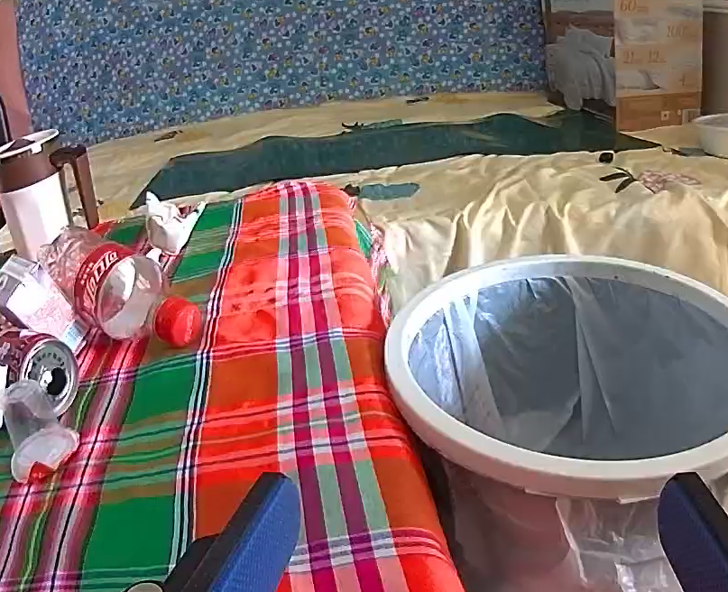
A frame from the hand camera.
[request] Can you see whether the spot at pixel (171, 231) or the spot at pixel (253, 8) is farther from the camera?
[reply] The spot at pixel (253, 8)
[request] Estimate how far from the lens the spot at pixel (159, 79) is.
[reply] Roughly 60.3 inches
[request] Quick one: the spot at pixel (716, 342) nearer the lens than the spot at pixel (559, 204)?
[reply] Yes
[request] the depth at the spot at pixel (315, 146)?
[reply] Roughly 48.9 inches
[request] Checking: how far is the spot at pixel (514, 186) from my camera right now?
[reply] Roughly 31.6 inches
